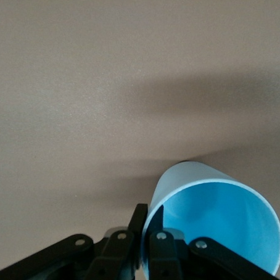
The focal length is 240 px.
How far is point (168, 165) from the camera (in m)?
0.205
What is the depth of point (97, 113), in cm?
20.1
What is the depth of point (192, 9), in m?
0.187
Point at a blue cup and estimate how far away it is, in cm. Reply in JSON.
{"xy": [214, 222], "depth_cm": 19.8}
